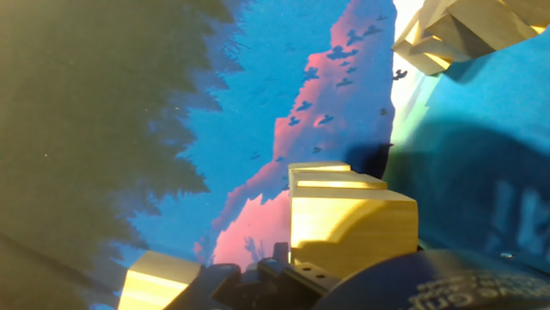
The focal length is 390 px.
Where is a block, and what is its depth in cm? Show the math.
Pixel: (354, 226)
Endpoints: (291, 231), (417, 234)
Apparent size = √((417 - 291)² + (234 - 231)²) = 126 px
Real size ≈ 5.9 cm
Distance = focal length · real size / apparent size = 390 · 5.9 / 126 = 18.3 cm
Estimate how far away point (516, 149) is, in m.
0.431
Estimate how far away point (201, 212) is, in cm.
42.4
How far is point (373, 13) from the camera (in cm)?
41.4
